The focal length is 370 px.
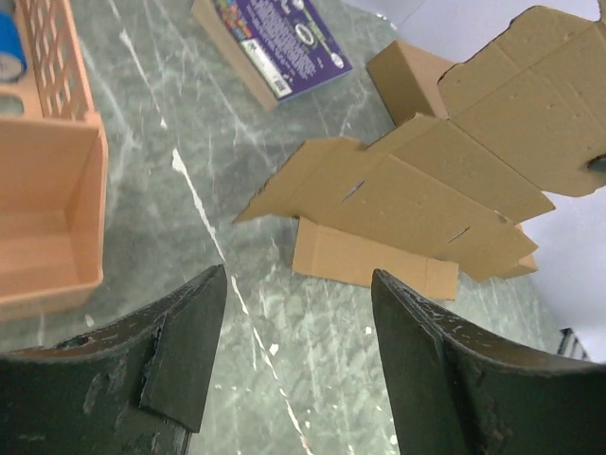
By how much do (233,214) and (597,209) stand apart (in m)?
0.659

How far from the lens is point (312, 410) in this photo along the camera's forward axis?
0.281 meters

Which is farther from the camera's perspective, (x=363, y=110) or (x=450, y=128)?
(x=363, y=110)

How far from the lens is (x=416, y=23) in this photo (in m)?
0.781

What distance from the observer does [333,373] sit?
1.010 feet

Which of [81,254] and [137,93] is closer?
[81,254]

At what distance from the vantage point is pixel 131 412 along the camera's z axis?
0.238ft

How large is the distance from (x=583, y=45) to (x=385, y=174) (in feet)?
0.467

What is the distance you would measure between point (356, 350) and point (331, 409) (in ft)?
0.194

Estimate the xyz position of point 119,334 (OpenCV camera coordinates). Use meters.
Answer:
(-0.041, 0.023, 0.083)

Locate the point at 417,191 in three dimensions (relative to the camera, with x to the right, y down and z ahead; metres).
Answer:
(0.100, -0.034, 0.323)

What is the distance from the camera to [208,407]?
235mm

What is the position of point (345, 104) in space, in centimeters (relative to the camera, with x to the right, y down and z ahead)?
(5.8, -17.0, 50.3)

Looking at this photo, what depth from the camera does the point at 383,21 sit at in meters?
0.740

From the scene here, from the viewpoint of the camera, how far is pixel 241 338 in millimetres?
269

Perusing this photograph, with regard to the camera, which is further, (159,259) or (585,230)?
(585,230)

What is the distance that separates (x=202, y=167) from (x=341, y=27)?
0.428m

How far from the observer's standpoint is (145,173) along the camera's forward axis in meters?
0.273

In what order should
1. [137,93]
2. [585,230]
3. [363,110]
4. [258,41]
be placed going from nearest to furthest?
[137,93] → [258,41] → [363,110] → [585,230]

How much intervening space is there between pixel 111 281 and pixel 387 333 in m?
0.184

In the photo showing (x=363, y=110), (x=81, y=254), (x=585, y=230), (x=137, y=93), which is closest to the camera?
(x=81, y=254)

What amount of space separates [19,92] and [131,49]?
0.352 feet

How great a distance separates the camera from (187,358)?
0.104 meters
